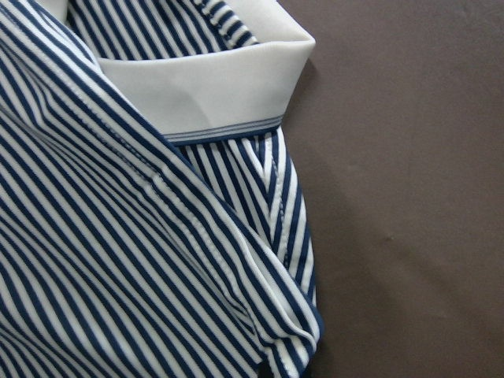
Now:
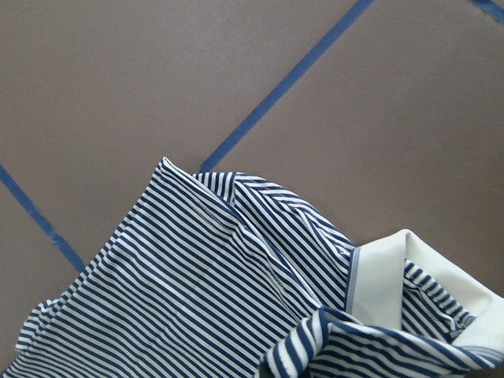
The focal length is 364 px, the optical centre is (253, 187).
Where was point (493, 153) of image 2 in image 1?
out of view
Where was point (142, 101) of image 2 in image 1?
out of view
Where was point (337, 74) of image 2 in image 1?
out of view
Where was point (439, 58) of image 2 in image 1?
out of view
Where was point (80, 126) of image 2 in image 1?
out of view
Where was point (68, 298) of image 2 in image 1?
out of view
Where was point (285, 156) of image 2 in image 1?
out of view
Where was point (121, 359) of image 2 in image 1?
out of view
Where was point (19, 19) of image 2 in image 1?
out of view
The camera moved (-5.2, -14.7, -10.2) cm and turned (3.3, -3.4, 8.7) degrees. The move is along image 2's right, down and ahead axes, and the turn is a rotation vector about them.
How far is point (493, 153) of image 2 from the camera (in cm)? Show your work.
Same point in image 1: out of view, so can't triangulate
Depth ~ 27.7 cm
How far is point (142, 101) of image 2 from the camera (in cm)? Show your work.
Same point in image 1: out of view, so can't triangulate
Depth ~ 33.1 cm
